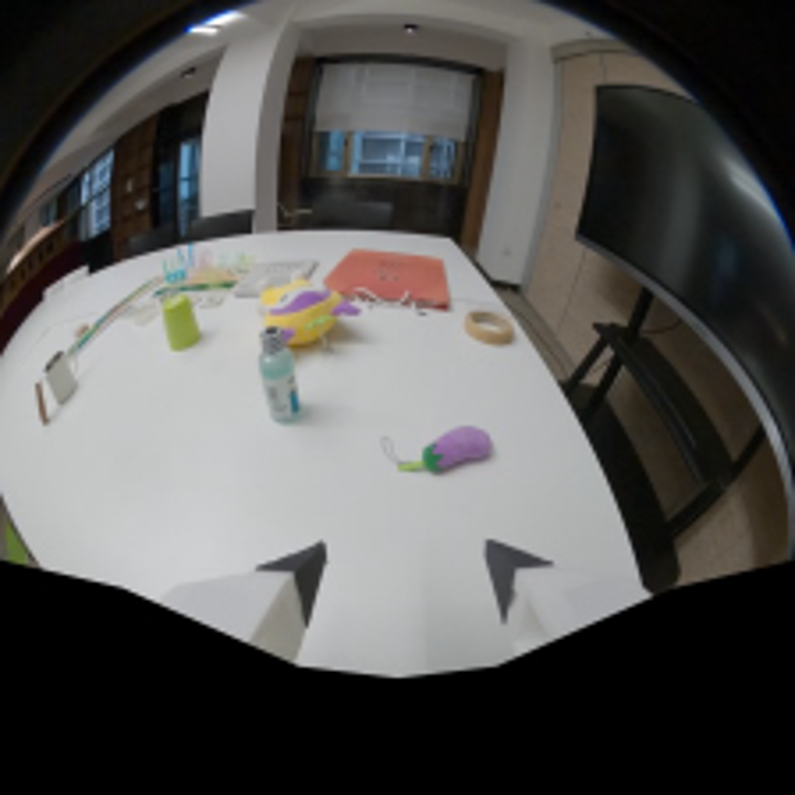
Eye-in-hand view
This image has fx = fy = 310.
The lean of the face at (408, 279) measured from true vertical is 89°.
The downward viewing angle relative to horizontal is 41°.
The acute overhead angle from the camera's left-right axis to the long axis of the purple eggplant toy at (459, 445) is 23°.
